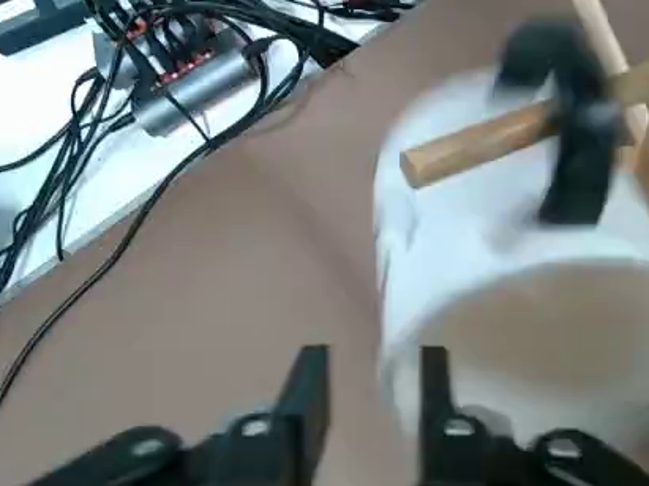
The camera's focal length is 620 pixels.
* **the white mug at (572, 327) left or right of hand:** right
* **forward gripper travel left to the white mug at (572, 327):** 1.4 in
